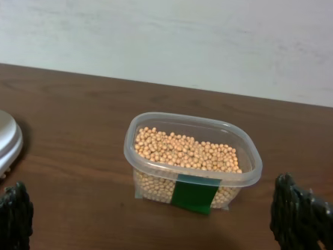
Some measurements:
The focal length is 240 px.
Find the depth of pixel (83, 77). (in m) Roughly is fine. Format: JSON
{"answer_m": 0.58}

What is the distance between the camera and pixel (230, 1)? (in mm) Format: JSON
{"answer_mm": 524}

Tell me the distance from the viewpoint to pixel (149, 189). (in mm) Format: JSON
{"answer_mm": 279}

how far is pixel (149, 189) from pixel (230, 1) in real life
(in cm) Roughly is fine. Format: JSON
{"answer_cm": 44}

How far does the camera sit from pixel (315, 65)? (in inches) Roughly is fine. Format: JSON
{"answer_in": 24}

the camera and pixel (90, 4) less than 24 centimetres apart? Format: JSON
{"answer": false}

